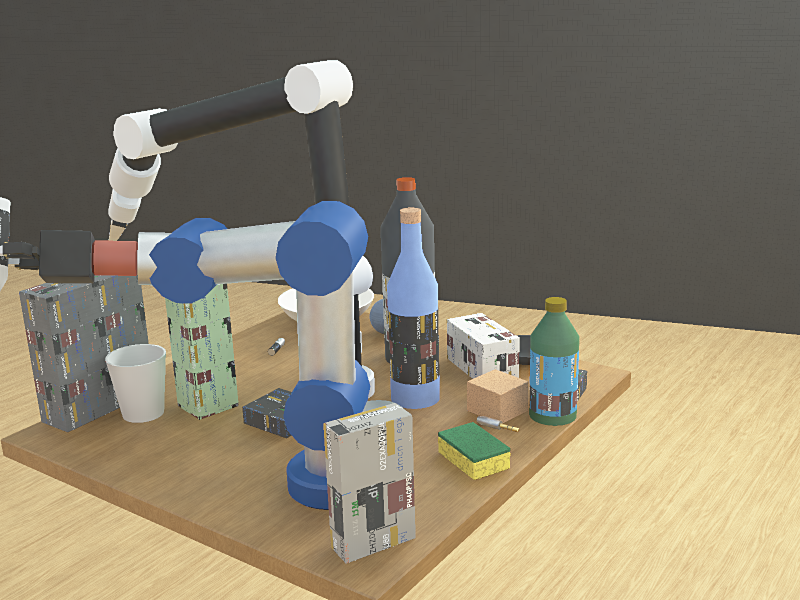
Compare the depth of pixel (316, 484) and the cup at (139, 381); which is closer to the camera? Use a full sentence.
Comparing pixel (316, 484) with the cup at (139, 381), the nearer to the camera is pixel (316, 484).
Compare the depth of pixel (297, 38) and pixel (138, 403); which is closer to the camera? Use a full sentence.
Comparing pixel (297, 38) with pixel (138, 403), the nearer to the camera is pixel (138, 403).
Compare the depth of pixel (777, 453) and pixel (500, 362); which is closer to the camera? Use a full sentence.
Comparing pixel (777, 453) with pixel (500, 362), the nearer to the camera is pixel (500, 362).
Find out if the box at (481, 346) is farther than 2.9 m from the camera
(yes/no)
No.
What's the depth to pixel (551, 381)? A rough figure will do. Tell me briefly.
The distance between the lens and pixel (551, 381) is 1.4 m.
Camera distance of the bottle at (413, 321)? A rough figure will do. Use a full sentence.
The photo places the bottle at (413, 321) at a depth of 1.4 m.
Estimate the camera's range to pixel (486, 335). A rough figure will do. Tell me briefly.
The camera sees pixel (486, 335) at a depth of 1.5 m.
